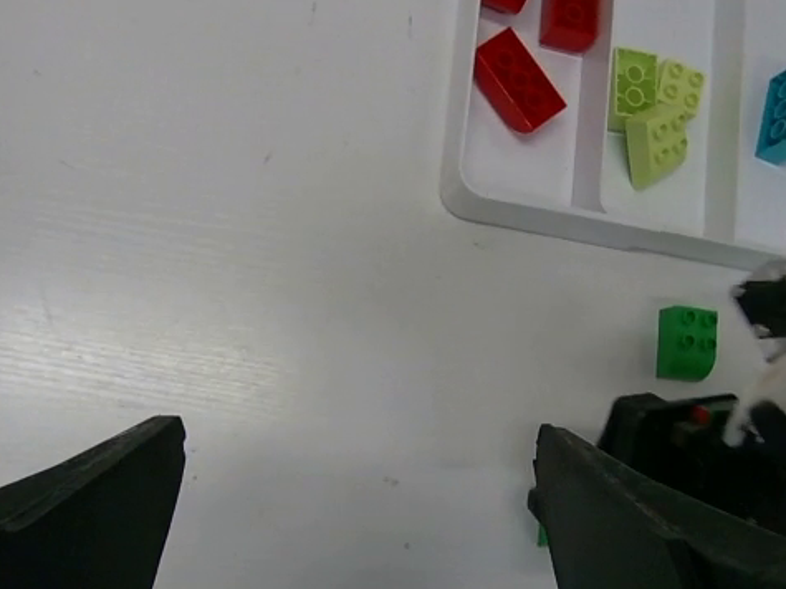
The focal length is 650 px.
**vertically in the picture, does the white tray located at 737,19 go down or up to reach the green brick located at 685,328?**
Down.

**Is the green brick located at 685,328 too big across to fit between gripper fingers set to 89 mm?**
No.

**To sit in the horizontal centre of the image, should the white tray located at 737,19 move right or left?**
Left.

